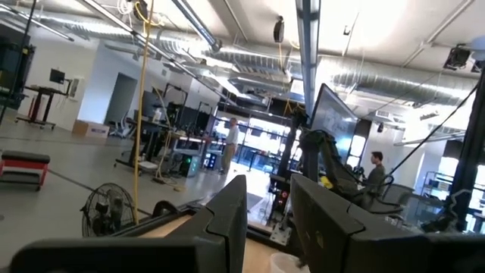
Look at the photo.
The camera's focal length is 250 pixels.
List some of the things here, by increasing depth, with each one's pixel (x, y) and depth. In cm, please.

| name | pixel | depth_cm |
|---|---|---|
| large black monitor | [330, 114] | 141.6 |
| black fan | [109, 209] | 168.1 |
| silver air duct | [308, 11] | 260.7 |
| red stool | [10, 158] | 262.2 |
| silver air duct | [392, 82] | 364.1 |
| silver air duct | [214, 41] | 410.1 |
| standing desk | [153, 129] | 460.8 |
| large black monitor | [151, 101] | 463.0 |
| computer tower | [189, 167] | 509.5 |
| standing desk | [32, 118] | 510.6 |
| silver air duct | [276, 88] | 534.0 |
| large black monitor | [56, 76] | 537.8 |
| computer tower | [210, 163] | 550.5 |
| cardboard box | [85, 128] | 557.4 |

